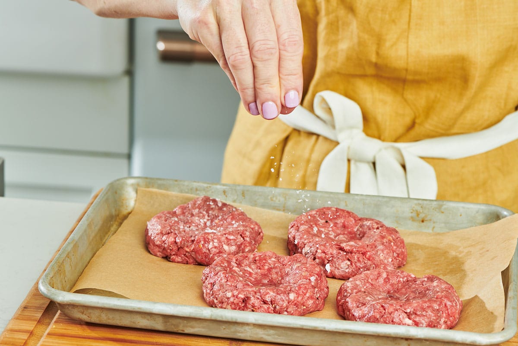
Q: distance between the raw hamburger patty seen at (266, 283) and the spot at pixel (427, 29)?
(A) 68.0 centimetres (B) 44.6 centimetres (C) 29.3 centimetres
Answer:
(C) 29.3 centimetres
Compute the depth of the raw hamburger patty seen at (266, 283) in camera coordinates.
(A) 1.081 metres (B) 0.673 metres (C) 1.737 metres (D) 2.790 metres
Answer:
(B) 0.673 metres
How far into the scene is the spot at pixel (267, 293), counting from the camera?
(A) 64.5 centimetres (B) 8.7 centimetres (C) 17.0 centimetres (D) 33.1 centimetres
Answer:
(A) 64.5 centimetres
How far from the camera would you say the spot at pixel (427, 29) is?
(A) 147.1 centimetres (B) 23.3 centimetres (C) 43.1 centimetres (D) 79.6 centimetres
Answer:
(D) 79.6 centimetres
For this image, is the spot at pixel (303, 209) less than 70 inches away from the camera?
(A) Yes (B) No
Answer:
(A) Yes
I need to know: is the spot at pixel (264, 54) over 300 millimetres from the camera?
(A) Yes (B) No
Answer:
(A) Yes
